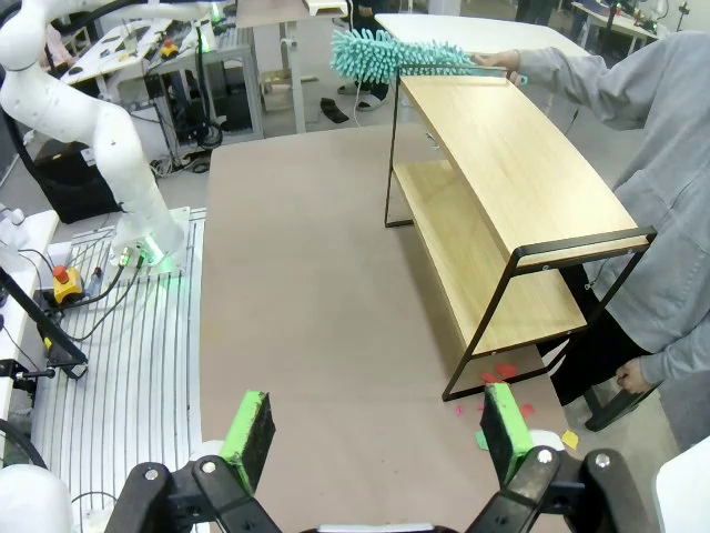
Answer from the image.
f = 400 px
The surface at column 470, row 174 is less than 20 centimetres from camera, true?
no
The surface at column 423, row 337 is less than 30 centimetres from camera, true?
no
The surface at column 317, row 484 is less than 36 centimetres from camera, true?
no
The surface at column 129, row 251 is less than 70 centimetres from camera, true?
no
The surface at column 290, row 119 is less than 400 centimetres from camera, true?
yes
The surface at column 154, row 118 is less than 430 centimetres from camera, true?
yes
